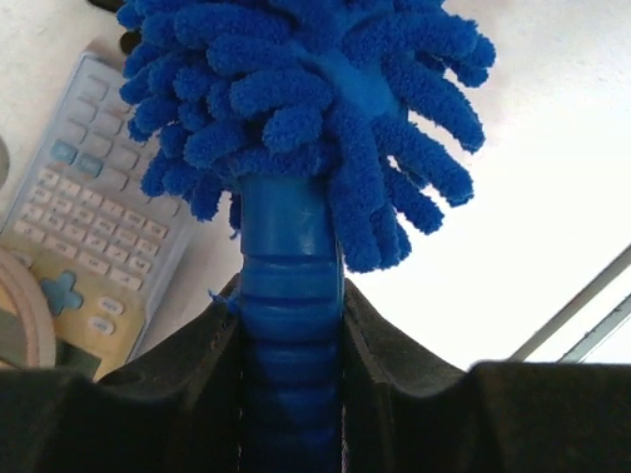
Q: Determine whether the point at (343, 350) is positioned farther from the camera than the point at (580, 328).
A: no
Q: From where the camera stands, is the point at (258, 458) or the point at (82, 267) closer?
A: Looks like the point at (258, 458).
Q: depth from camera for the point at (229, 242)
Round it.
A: Somewhere near 23 cm.
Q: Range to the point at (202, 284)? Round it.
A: Depth: 23 cm.
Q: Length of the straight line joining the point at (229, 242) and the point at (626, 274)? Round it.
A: 19 cm or so.
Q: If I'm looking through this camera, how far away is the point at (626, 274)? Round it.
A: 24 cm, roughly.
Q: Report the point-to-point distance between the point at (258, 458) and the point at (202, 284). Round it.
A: ~13 cm
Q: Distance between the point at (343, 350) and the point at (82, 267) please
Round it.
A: That's roughly 15 cm.
